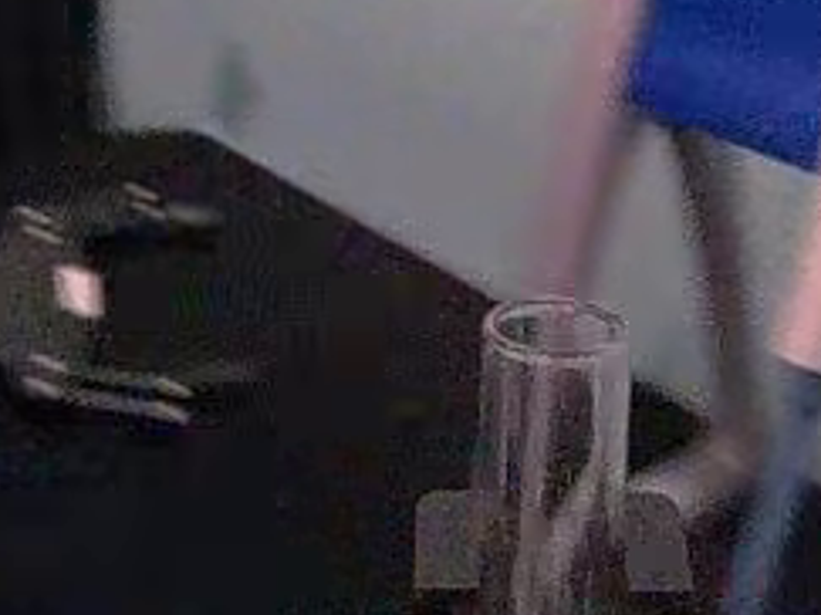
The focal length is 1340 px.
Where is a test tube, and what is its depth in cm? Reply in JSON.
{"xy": [549, 474], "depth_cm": 14.1}
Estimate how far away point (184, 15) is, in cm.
98.2
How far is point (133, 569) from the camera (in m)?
0.542
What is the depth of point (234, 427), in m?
0.638
